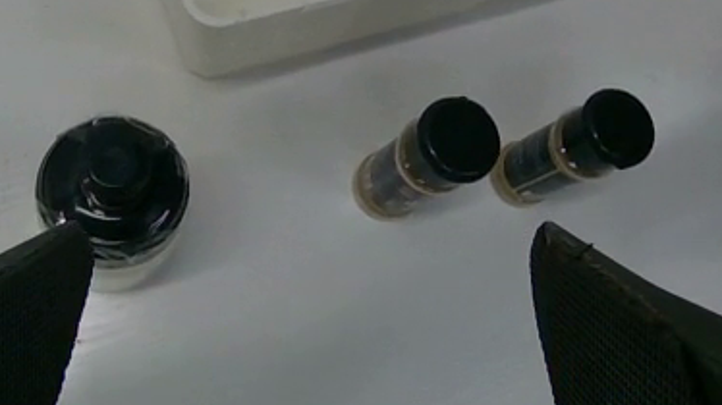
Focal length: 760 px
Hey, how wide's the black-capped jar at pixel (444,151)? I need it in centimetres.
3.6
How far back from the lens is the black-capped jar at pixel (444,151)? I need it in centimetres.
34.0
